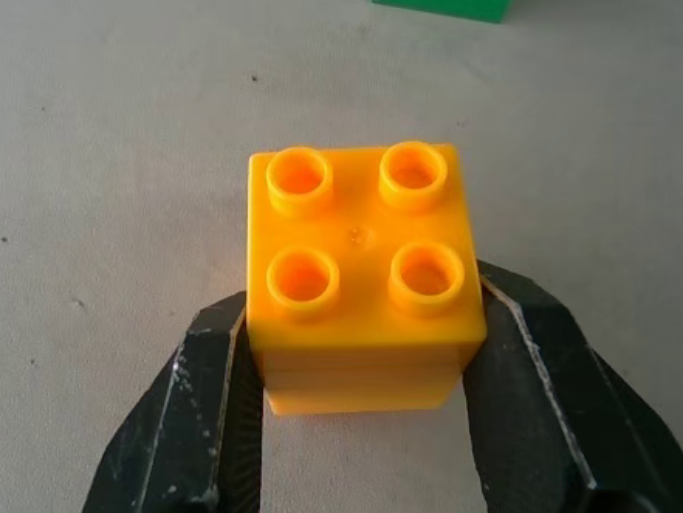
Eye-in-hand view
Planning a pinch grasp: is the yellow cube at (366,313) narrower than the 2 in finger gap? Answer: Yep
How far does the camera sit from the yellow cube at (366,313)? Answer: About 8 cm
